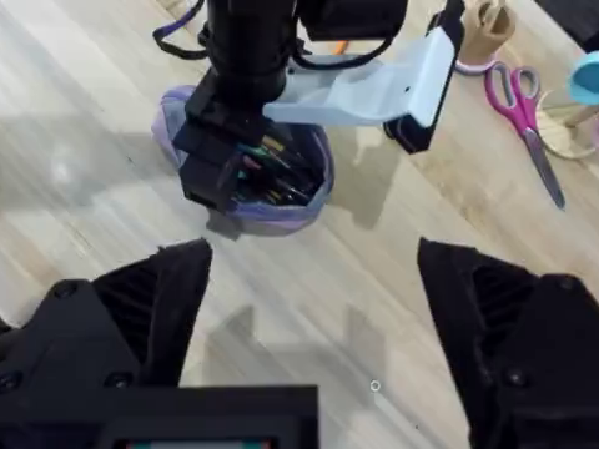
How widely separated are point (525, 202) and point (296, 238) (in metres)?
0.30

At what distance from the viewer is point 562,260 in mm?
572

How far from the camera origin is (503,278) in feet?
0.48

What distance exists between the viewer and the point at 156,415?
0.10 meters

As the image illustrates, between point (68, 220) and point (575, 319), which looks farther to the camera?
point (68, 220)

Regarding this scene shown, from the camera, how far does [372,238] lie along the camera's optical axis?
1.783 feet

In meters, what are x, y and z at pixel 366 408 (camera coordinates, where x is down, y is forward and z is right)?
(0.205, 0.510, 0.075)

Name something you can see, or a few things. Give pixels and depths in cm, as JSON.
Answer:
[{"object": "pouch", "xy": [308, 168], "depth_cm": 51.1}]

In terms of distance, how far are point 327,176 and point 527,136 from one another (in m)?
0.29

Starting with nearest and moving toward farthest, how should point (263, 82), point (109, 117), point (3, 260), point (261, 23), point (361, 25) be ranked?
1. point (261, 23)
2. point (361, 25)
3. point (263, 82)
4. point (3, 260)
5. point (109, 117)

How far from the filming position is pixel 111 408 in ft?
0.33

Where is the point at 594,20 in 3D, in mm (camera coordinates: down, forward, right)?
(-772, 1684, 1114)

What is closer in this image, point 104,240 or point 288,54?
point 288,54

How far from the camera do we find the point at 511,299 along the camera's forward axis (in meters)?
0.14

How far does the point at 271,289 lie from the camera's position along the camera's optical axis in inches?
20.40

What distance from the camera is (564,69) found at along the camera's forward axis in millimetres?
622

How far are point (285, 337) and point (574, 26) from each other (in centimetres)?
177.9

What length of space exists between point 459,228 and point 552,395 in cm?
47.9
